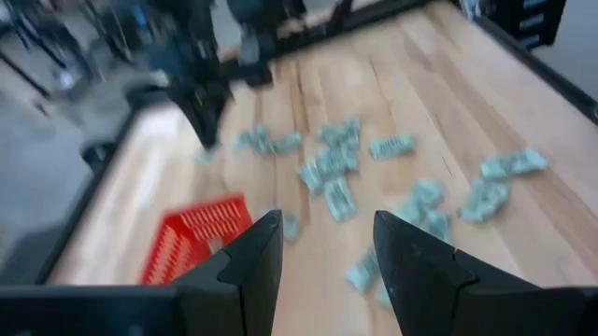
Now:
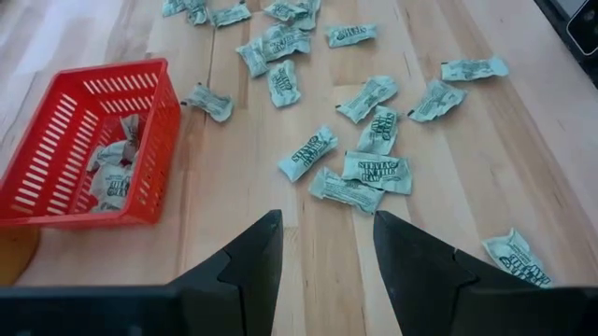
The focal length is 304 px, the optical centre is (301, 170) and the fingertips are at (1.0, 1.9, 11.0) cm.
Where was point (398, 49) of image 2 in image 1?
[436, 154]
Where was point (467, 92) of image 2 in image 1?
[511, 186]
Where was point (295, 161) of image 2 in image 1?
[359, 271]
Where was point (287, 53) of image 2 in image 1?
[338, 170]
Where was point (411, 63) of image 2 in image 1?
[451, 166]
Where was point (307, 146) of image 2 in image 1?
[368, 255]
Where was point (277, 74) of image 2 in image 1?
[333, 190]
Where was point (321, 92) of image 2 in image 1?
[373, 202]
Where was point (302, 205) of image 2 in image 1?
[372, 314]
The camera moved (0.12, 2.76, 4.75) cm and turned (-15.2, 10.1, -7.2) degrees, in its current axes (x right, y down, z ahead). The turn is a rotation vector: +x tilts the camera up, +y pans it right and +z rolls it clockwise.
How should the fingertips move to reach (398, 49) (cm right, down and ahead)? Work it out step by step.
Same point in image 1: (436, 154)
Lens distortion: small
With the camera's turn undone = (436, 154) rotated by (15.2, -10.1, 7.2) degrees = (386, 87)
Parallax in y = 87 − 49 = 38 px
Pixels from centre = 87 − 170 = -83 px
Depth = (focal length × move down − pixels from centre × move ahead) / parallax = (304 × 2.76 − (-83) × 4.75) / 38 = (839.04 − (-394.25)) / 38 = 1233.29 / 38 = 32.5 cm
Right of the camera ≈ 10.4 cm
Down from the camera ≈ -13.1 cm
From the fingertips = (right, down, depth) − fingertips = (10.4, -13.1, 32.5) − (1.0, 1.9, 11.0) = (9.4, -15.0, 21.5) cm
Would the fingertips close on that exact spot? no
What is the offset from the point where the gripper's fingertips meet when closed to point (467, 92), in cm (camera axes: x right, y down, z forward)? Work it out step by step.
Same point in image 1: (511, 186)
Lens distortion: small
With the camera's turn undone = (511, 186) rotated by (15.2, -10.1, 7.2) degrees = (443, 128)
Parallax in y = 128 − 92 = 36 px
Pixels from centre = 128 − 170 = -42 px
Depth = (focal length × move down − pixels from centre × move ahead) / parallax = (304 × 2.76 − (-42) × 4.75) / 36 = (839.04 − (-199.5)) / 36 = 1038.54 / 36 = 28.8 cm
Right of the camera ≈ 15.9 cm
Down from the camera ≈ -7.5 cm
From the fingertips = (right, down, depth) − fingertips = (15.9, -7.5, 28.8) − (1.0, 1.9, 11.0) = (14.9, -9.4, 17.8) cm
Would the fingertips close on that exact spot? no
